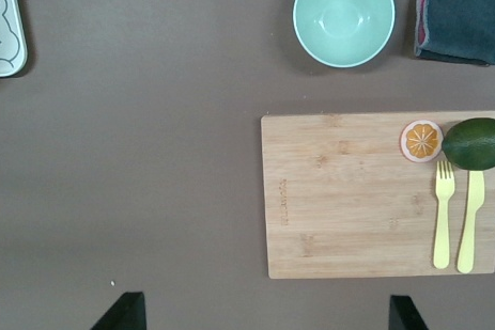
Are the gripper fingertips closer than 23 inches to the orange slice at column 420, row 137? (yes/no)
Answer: yes
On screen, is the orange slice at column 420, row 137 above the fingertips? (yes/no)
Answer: Yes.
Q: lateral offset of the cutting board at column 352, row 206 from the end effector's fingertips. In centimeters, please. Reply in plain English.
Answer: The side-to-side move that centers the gripper on the cutting board at column 352, row 206 is 8.9 centimeters to the right.
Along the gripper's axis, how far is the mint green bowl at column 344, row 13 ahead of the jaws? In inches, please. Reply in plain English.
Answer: In the gripper's forward direction, the gap from the tips to the mint green bowl at column 344, row 13 measures 15.1 inches.
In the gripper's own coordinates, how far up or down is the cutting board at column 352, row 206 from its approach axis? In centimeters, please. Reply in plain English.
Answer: The up/down move of the end effector in its own frame that lines it up with the cutting board at column 352, row 206 is 6.0 centimeters down.
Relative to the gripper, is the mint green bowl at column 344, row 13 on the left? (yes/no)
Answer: no
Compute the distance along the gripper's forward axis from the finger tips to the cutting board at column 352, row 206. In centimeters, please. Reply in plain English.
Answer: The axial distance from the jaws to the cutting board at column 352, row 206 is 40.7 centimeters.
